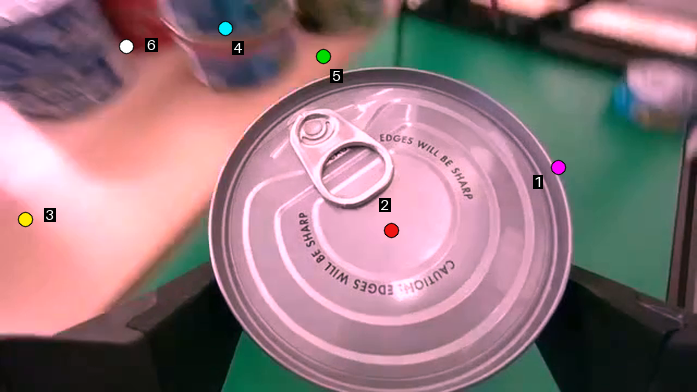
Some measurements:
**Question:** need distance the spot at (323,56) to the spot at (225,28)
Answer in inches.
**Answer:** 3.0 in.

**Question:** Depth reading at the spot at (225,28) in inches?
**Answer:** 8.4 in.

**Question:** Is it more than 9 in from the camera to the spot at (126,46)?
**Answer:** Yes.

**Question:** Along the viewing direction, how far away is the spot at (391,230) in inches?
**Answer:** 3.1 in.

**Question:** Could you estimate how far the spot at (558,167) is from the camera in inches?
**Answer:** 14.7 in.

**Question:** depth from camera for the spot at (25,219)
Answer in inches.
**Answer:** 7.4 in.

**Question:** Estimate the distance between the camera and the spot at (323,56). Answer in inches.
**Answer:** 10.4 in.

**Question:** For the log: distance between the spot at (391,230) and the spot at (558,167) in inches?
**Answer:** 14.4 in.

